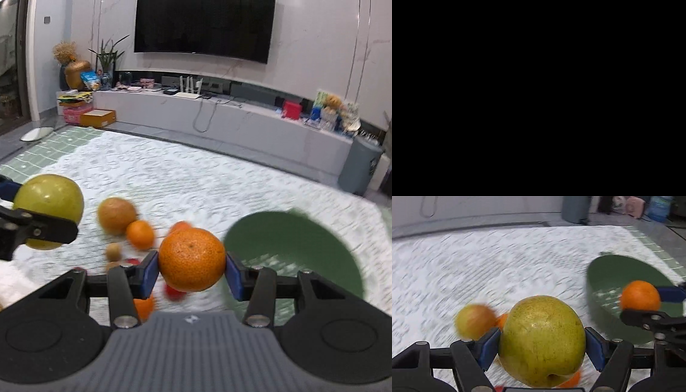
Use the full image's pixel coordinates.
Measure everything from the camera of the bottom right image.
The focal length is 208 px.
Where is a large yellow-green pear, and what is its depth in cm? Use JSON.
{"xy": [542, 341], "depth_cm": 11.5}
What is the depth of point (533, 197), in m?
1.732
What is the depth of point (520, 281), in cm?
44.0
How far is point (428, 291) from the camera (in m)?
0.380
